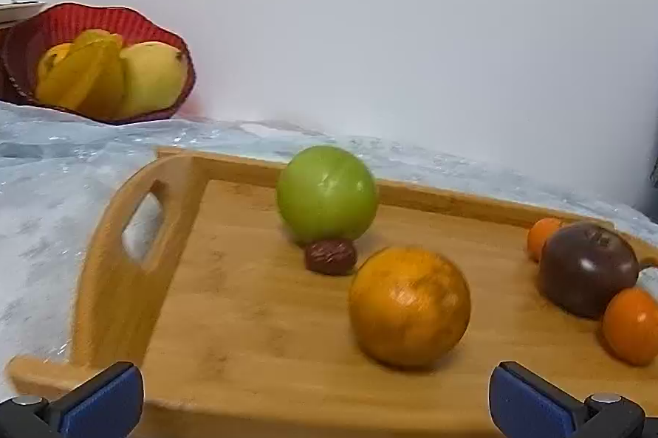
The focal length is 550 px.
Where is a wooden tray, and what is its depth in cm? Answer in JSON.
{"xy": [117, 276], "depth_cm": 22.9}
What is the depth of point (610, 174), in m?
0.796
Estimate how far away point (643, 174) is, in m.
0.798
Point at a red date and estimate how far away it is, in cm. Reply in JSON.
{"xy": [330, 256], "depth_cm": 30.1}
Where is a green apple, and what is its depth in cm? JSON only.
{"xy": [326, 203], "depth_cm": 30.5}
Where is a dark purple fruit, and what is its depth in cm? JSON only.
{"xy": [586, 270], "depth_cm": 30.0}
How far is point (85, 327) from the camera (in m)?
0.194
